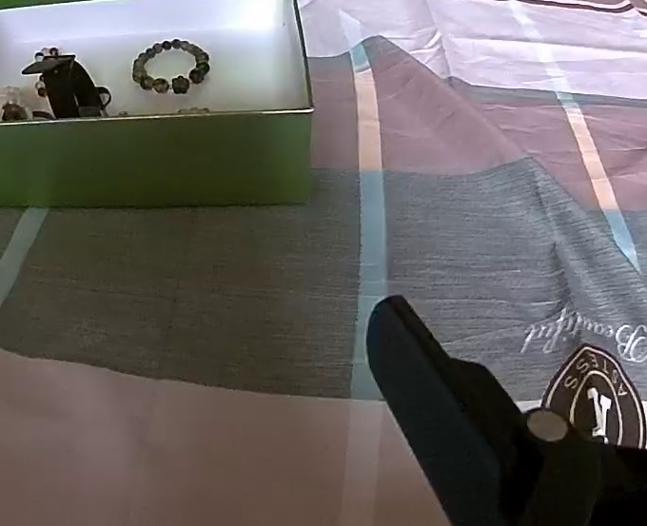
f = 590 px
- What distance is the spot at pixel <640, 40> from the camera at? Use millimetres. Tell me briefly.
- Along the camera's viewing axis, the spot at pixel <640, 40> is 496 mm out.
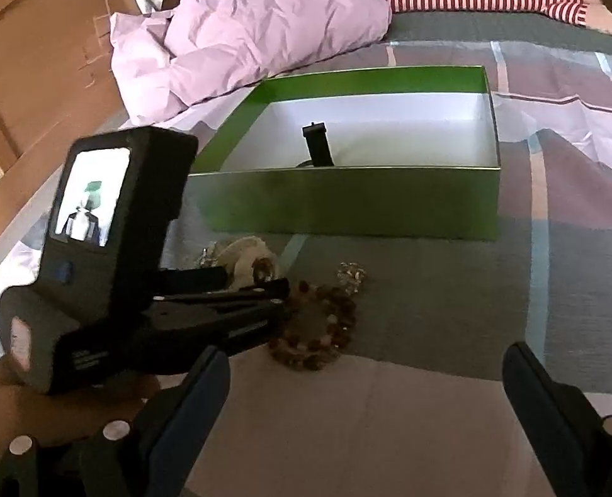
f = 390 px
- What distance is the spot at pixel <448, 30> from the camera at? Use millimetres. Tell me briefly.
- Along the camera's viewing axis, the spot at pixel <448, 30> is 686 mm out.
